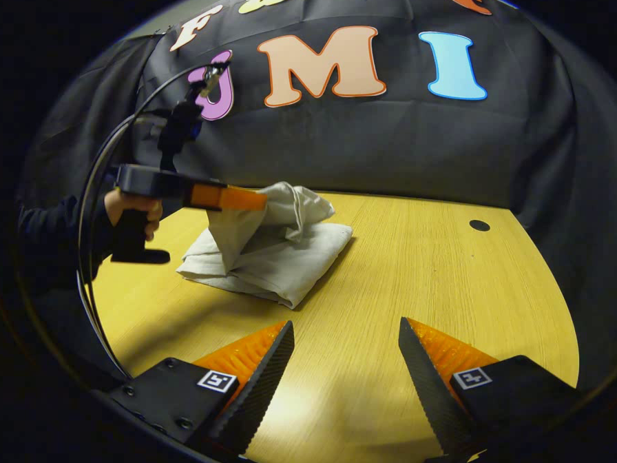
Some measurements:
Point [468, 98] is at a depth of 35.5 centimeters.
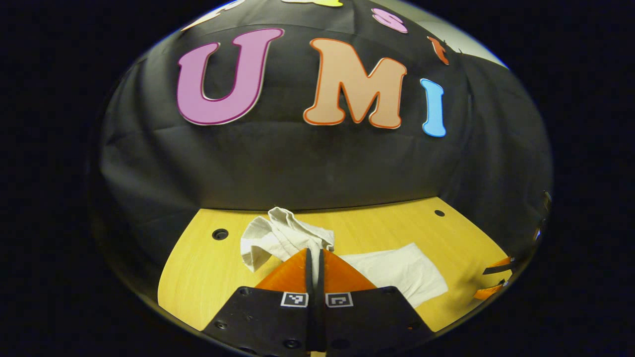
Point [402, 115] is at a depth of 41.0 centimeters.
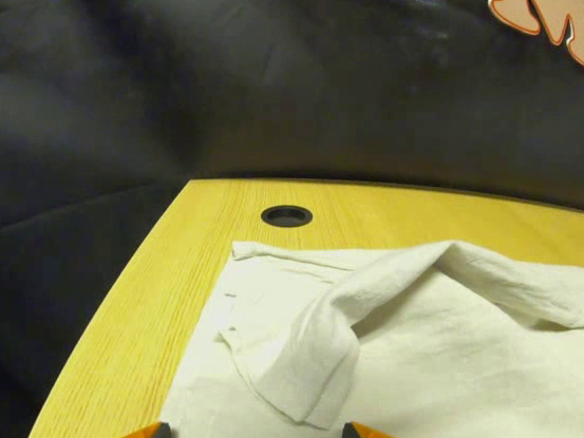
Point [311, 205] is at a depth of 37.9 centimeters.
